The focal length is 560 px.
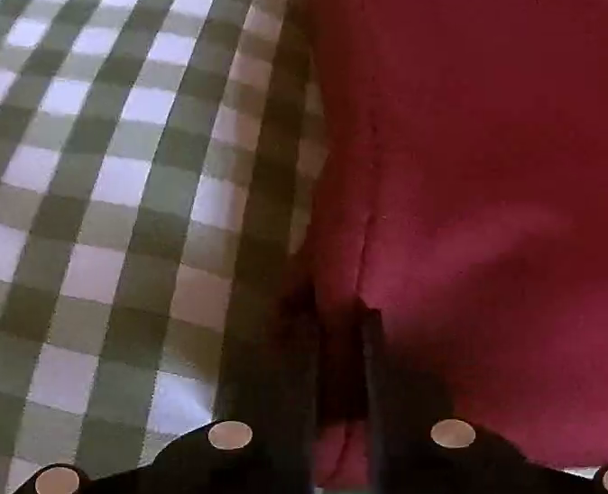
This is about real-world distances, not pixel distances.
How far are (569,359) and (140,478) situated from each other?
0.113m

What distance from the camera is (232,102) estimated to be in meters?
0.182

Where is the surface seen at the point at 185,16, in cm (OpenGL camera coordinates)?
(-4.6, 8.7, -19.7)

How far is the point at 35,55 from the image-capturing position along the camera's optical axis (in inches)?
6.80

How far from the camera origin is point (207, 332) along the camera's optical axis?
144 mm

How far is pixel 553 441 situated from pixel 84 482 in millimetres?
115

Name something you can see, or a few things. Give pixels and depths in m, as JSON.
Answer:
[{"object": "red garment", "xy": [566, 177], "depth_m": 0.169}]

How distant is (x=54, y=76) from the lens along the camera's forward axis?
0.170 metres

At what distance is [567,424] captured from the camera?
0.131m

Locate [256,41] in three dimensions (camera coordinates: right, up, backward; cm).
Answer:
(-1.8, 7.6, -19.9)

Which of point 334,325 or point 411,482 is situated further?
point 334,325

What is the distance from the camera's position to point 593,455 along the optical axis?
0.136m

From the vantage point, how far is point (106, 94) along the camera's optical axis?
0.563 ft

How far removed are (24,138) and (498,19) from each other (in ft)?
0.597

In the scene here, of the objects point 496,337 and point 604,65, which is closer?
point 496,337

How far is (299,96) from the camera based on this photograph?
189 millimetres

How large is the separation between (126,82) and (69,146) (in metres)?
0.032

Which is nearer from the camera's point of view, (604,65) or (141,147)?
(141,147)
